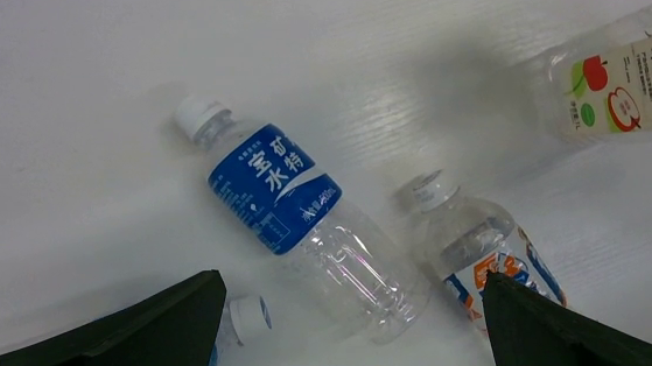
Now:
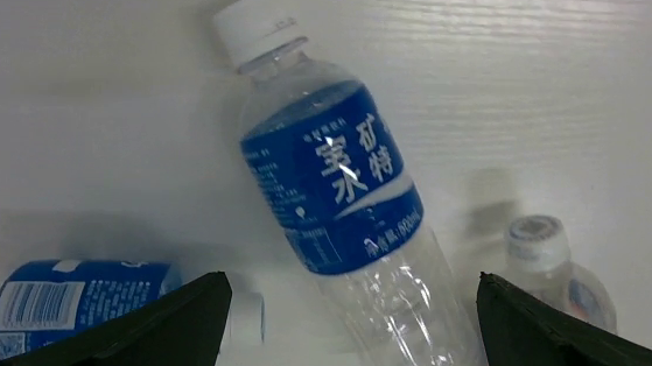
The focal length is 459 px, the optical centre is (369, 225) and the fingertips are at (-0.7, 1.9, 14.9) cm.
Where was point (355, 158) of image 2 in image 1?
[274, 162]
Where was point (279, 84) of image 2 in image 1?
[220, 141]
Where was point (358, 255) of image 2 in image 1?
[299, 222]
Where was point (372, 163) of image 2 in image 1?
[287, 162]
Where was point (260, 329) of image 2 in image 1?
[263, 316]
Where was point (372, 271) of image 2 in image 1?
[315, 234]
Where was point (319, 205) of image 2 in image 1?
[262, 197]
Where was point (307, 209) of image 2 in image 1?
[256, 203]
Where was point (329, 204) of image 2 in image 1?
[268, 194]
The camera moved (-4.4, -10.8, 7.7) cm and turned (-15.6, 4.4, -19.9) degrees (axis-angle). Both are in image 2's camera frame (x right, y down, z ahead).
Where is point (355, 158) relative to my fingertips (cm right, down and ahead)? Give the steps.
Match in image 1: (274, 162)
Lens distortion: small
Corrected for the turn = (274, 162) rotated by (15.6, -4.4, 19.9) degrees = (280, -13)
Shift in y = -13 - 158 = -171 px
Pixels from centre = -13 - 225 = -238 px
Depth = (focal length · move down - pixels from centre · move ahead) / shift = (459 · (-10.8) - (-238) · 7.7) / (-171) = (-4957.2 - (-1832.6)) / (-171) = -3124.6 / (-171) = 18.3 cm
Right of the camera = (x - centre x) · depth / focal length = (355 - 369) · 18.3 / 459 = -0.6 cm
Down from the camera = (y - centre y) · depth / focal length = (158 - 225) · 18.3 / 459 = -2.7 cm
Offset = (right, down, depth) - fingertips = (-0.6, -2.7, 18.3) - (-0.7, 1.9, 14.9) = (0.1, -4.6, 3.4) cm
Would closing now pinch that exact spot? no
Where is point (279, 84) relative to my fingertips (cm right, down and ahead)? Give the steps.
Match in image 1: (220, 141)
Lens distortion: small
Corrected for the turn = (220, 141) rotated by (15.6, -4.4, 19.9) degrees = (228, -62)
Shift in y = -62 - 84 = -146 px
Pixels from centre = -62 - 225 = -287 px
Depth = (focal length · move down - pixels from centre · move ahead) / shift = (459 · (-10.8) - (-287) · 7.7) / (-146) = (-4957.2 - (-2209.9)) / (-146) = -2747.3 / (-146) = 18.8 cm
Right of the camera = (x - centre x) · depth / focal length = (279 - 369) · 18.8 / 459 = -3.7 cm
Down from the camera = (y - centre y) · depth / focal length = (84 - 225) · 18.8 / 459 = -5.8 cm
Offset = (right, down, depth) - fingertips = (-3.7, -5.8, 18.8) - (-0.7, 1.9, 14.9) = (-3.0, -7.7, 3.9) cm
Would closing now pinch that exact spot? no
